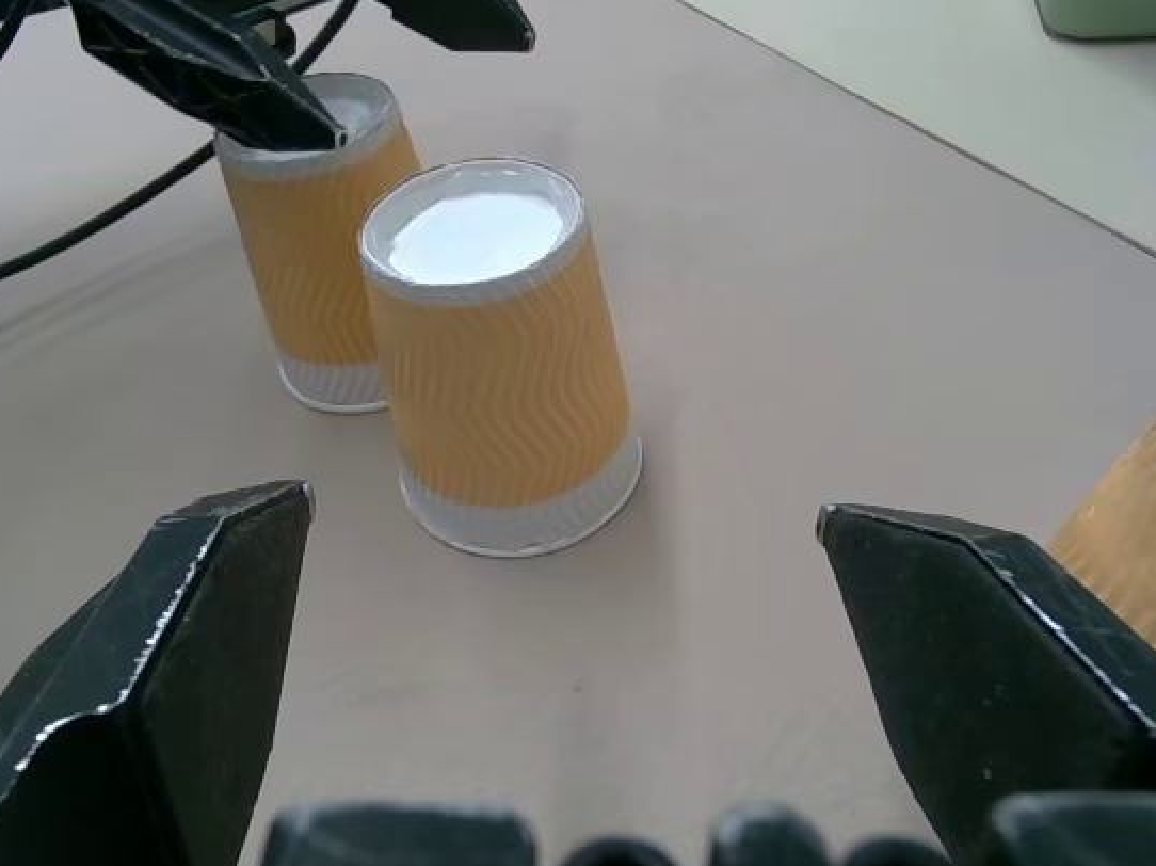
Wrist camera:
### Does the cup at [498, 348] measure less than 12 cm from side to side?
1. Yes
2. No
1.

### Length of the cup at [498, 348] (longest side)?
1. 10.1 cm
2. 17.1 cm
1.

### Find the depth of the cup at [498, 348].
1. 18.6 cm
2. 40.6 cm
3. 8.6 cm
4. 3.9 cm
1.

